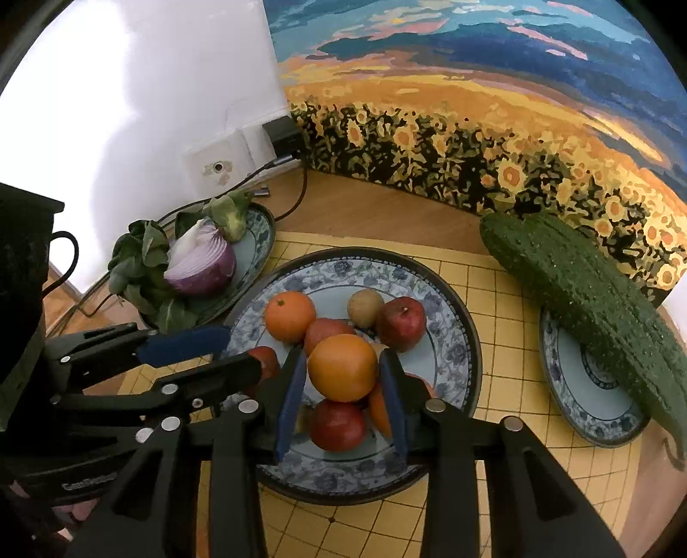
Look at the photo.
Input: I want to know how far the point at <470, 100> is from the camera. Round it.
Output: 16 cm
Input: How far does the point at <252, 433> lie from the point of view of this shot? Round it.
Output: 7 cm
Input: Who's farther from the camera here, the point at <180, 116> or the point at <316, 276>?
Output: The point at <180, 116>
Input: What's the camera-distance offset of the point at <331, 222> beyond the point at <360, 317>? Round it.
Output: 10 cm
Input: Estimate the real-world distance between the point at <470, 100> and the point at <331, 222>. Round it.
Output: 18 cm
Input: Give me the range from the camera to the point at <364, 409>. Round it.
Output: 13 cm
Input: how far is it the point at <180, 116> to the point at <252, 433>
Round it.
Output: 37 cm
